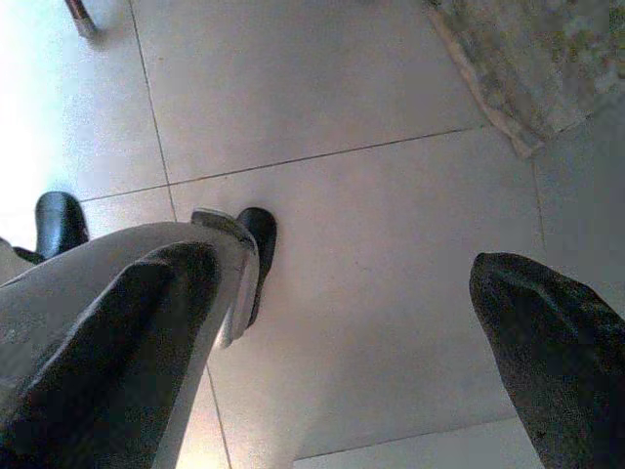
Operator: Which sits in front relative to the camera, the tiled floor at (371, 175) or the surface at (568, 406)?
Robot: surface at (568, 406)
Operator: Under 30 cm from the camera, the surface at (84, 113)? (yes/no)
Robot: no
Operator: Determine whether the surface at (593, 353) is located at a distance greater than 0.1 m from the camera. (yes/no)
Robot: no
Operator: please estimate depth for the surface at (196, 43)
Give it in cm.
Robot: 58.0
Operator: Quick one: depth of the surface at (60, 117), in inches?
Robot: 23.1
